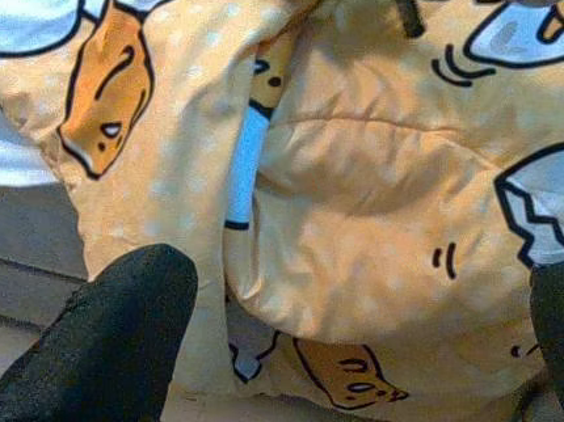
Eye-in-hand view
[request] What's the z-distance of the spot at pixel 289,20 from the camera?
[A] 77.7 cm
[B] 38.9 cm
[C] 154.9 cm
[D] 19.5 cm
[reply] [B]
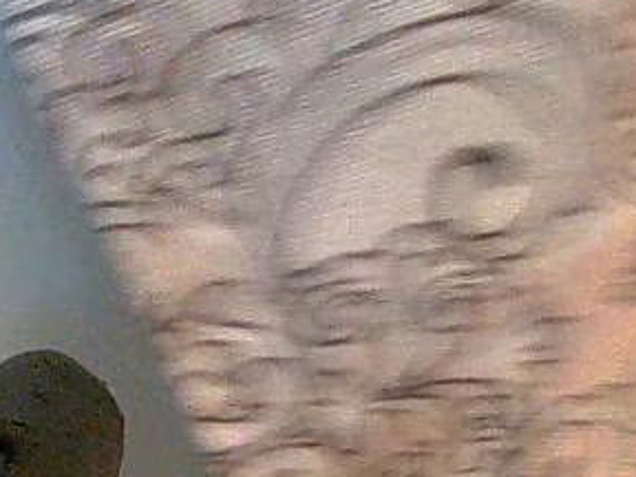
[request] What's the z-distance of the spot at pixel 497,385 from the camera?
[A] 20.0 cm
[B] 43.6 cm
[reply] [A]
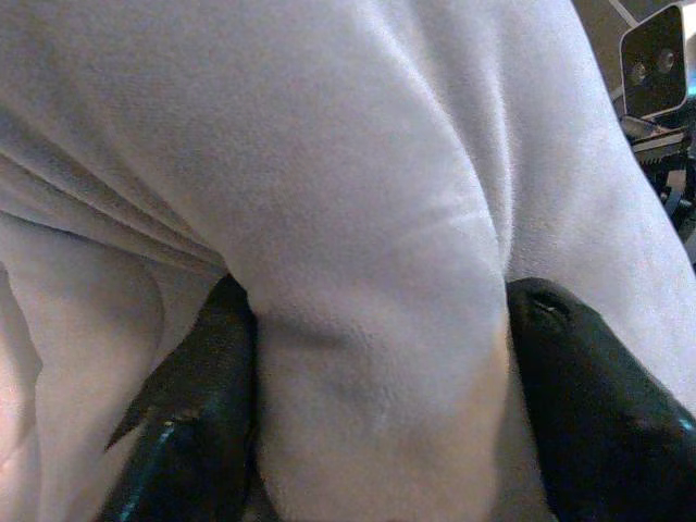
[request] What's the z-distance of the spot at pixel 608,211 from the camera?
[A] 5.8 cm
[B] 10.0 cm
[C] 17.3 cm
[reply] [B]
